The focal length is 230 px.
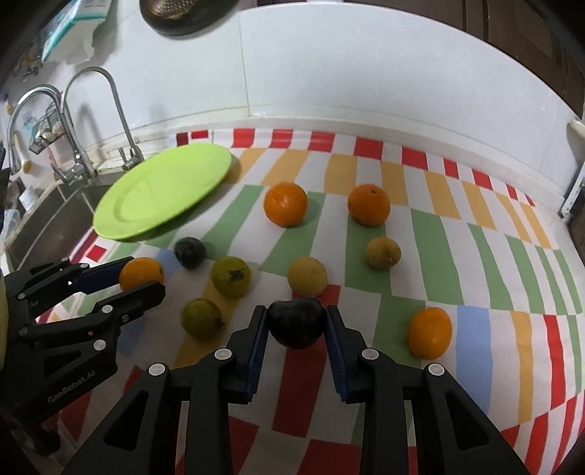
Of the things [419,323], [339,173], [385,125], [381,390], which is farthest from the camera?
[385,125]

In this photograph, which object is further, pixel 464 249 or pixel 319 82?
pixel 319 82

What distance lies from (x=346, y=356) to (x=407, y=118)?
0.356 meters

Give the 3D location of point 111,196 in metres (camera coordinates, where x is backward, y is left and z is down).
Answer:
(-0.252, 0.283, -0.084)

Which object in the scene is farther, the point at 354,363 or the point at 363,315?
the point at 363,315

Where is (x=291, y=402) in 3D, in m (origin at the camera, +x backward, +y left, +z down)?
(-0.112, 0.003, 0.090)

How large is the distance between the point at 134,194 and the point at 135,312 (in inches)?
9.80

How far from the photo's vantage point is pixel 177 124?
359 mm

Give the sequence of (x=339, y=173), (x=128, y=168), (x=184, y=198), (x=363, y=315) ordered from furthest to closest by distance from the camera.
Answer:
(x=128, y=168), (x=339, y=173), (x=184, y=198), (x=363, y=315)

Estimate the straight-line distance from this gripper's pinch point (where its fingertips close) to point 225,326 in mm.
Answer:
56

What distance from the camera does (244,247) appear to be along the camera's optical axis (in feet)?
0.635

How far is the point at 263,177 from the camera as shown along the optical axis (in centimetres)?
26.9

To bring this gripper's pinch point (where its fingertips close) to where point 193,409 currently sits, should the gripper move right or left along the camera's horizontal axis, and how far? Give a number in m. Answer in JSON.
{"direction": "left", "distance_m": 0.029}

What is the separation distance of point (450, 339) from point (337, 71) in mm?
353

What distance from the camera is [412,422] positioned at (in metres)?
0.097

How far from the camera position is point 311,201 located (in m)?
0.233

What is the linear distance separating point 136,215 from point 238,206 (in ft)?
0.461

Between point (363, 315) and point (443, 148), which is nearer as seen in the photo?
point (363, 315)

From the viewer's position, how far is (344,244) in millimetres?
193

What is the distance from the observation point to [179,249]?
6.64 inches

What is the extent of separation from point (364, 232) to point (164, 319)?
0.616 feet

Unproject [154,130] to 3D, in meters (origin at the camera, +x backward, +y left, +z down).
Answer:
(-0.372, 0.311, -0.266)

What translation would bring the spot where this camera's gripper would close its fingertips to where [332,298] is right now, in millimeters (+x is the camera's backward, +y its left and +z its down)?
(-30, -25, -2)

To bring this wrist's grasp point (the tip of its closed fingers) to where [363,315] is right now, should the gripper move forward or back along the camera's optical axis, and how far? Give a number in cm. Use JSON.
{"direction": "forward", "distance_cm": 1.9}

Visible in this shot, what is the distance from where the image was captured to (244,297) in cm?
16.2

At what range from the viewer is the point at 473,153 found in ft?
0.857

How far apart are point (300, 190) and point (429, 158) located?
0.247 meters
